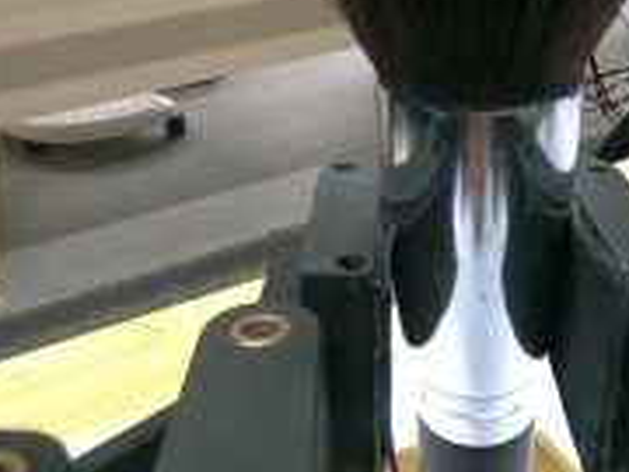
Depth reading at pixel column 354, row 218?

0.09m.

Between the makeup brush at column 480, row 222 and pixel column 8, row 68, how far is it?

1.33m.

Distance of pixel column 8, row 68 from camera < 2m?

Yes.

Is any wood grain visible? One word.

Yes

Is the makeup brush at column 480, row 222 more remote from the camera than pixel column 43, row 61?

No.

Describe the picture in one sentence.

A black gripper holds a makeup brush with dark bristles and a shiny silver collar above a light wooden surface, with a grey floor behind.

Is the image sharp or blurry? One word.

Blurry

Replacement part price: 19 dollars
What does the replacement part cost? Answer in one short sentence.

The replacement part costs 19 dollars.

